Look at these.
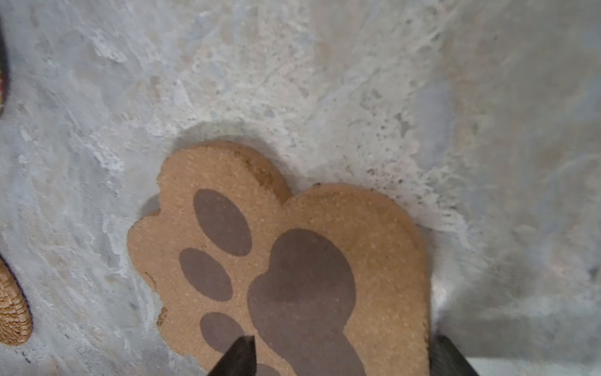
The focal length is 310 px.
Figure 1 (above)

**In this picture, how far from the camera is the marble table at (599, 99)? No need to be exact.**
6 centimetres

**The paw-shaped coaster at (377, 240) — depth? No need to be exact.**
8 centimetres

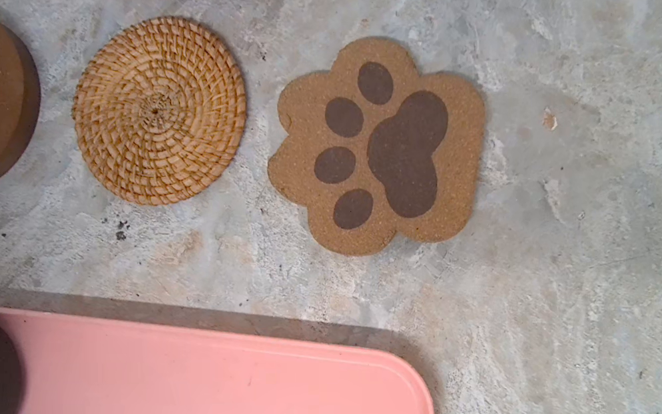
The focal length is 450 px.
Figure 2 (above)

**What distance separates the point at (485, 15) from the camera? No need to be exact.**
27 centimetres

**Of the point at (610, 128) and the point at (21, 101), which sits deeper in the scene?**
The point at (21, 101)

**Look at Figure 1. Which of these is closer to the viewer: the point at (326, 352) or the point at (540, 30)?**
The point at (540, 30)

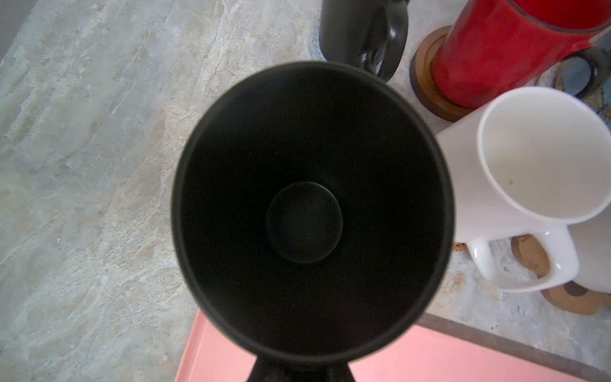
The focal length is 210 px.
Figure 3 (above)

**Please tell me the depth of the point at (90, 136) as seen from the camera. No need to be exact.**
24 centimetres

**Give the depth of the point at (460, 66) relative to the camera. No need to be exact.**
20 centimetres

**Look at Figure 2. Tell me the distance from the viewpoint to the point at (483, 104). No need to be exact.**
26 centimetres

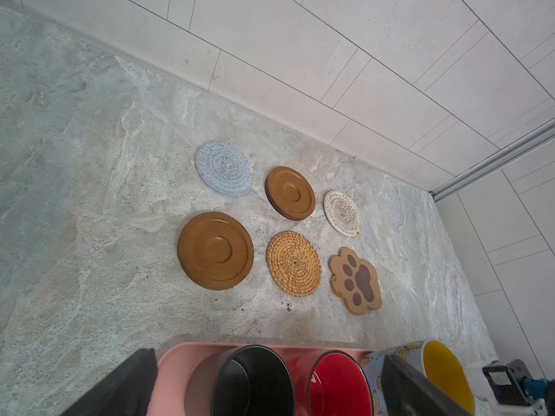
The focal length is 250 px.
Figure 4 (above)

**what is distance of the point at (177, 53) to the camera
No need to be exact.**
48 centimetres

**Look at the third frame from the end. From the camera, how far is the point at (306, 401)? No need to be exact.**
25 centimetres

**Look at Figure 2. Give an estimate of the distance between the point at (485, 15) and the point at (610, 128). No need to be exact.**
10 centimetres

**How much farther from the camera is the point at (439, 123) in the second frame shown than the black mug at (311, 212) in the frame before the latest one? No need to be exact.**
10 centimetres

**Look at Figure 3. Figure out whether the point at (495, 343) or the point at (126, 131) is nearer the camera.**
The point at (495, 343)

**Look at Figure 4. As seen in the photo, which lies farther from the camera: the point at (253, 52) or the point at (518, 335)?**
The point at (518, 335)

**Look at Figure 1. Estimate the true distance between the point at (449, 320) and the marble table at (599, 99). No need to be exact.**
7 centimetres

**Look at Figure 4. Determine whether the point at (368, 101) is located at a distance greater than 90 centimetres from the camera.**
No

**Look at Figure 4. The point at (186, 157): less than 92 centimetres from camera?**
Yes

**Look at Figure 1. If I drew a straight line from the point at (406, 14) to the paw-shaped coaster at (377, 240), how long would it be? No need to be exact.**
5 centimetres

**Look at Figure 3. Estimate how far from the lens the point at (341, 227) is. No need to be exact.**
15 centimetres

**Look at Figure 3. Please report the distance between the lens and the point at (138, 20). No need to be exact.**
27 centimetres

